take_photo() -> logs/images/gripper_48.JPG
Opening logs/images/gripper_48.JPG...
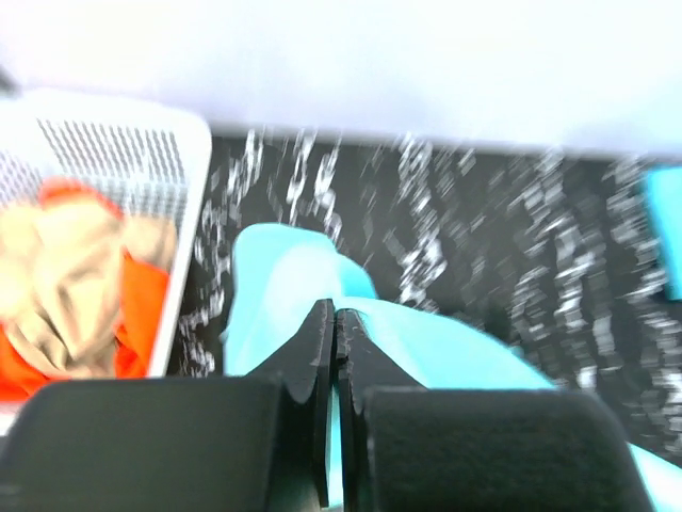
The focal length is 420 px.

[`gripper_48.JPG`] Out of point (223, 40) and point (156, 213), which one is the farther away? Point (156, 213).
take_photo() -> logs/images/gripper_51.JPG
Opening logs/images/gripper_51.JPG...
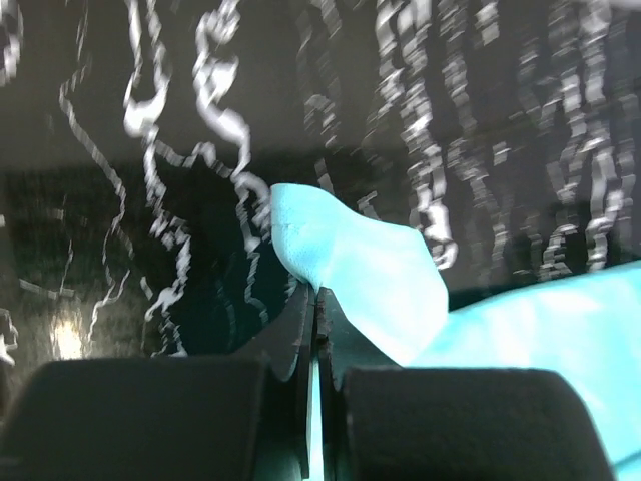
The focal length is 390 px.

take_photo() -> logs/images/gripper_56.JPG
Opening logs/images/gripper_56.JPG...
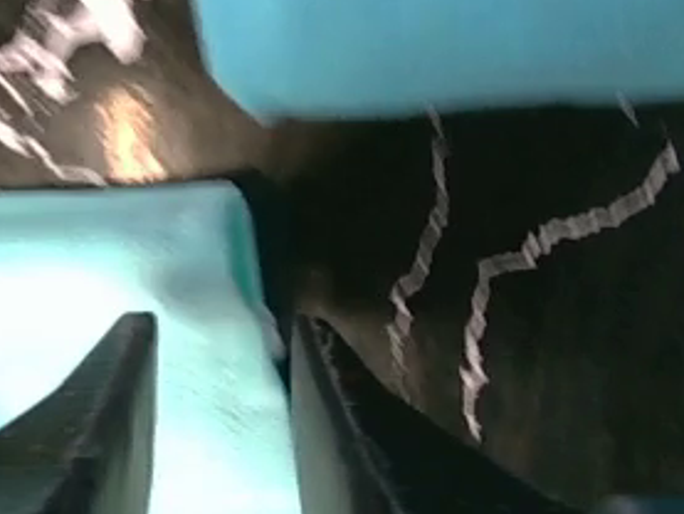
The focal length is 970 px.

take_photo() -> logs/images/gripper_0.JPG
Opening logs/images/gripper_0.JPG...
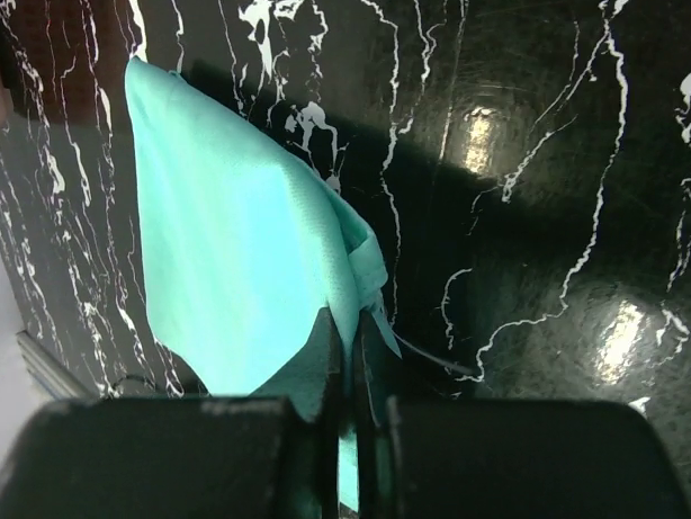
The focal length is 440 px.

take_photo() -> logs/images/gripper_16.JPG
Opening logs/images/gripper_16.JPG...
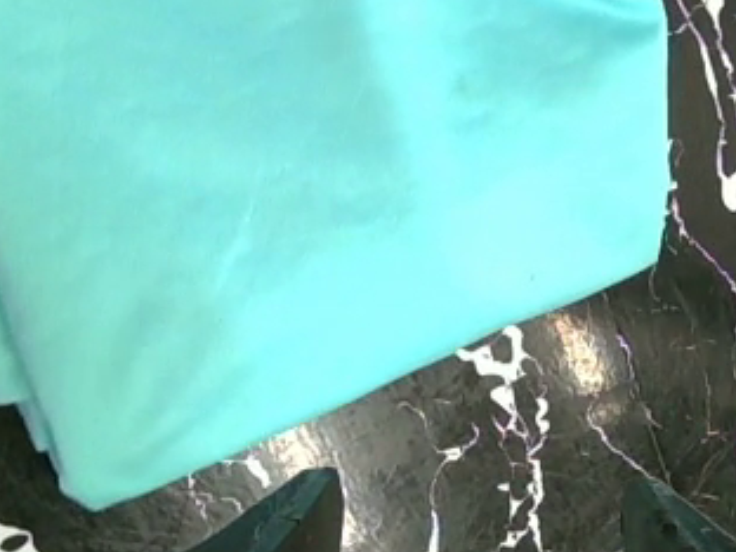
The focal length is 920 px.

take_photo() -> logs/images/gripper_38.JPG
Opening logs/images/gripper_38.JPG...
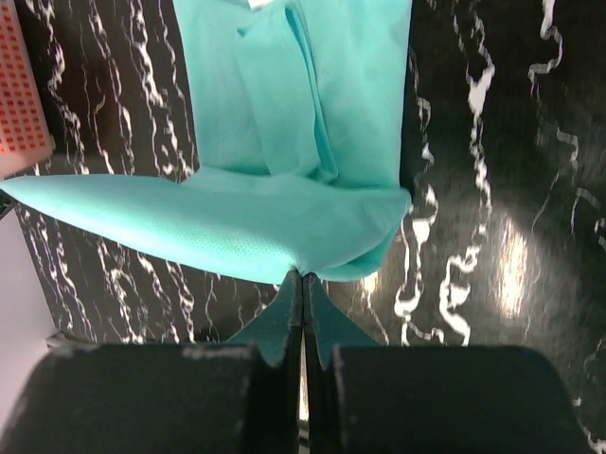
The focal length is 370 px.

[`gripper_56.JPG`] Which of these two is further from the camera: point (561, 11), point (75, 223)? Point (75, 223).
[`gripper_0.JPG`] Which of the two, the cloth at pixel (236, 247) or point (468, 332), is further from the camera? The cloth at pixel (236, 247).
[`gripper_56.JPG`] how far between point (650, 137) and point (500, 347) Approximately 0.040 m.
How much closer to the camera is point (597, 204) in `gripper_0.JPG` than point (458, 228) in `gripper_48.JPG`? 0.450 m.
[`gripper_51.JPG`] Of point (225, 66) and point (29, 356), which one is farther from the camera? Point (225, 66).
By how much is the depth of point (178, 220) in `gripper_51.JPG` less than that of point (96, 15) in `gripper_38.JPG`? 0.178 m.
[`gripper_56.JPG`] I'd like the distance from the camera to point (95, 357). Approximately 0.121 m.
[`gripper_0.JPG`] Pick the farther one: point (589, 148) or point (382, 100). Point (382, 100).
